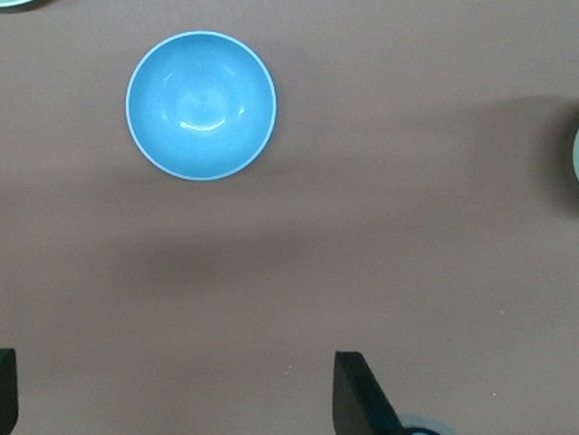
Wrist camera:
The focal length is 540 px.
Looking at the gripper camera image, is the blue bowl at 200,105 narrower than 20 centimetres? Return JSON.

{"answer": true}

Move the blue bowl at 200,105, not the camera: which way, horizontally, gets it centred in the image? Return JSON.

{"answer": "right"}

